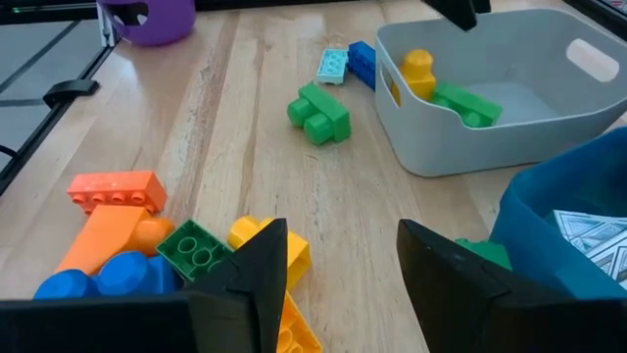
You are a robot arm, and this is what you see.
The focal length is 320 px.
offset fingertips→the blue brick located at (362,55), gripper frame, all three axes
Right by 0.043 m, up by 0.060 m, forward by 0.294 m.
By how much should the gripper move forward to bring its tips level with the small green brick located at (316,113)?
Around 0.219 m.
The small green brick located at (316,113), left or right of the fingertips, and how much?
Left by 0.010 m.
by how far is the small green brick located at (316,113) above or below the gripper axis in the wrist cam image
Up by 0.006 m.
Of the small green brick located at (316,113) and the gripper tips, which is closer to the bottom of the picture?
The gripper tips.
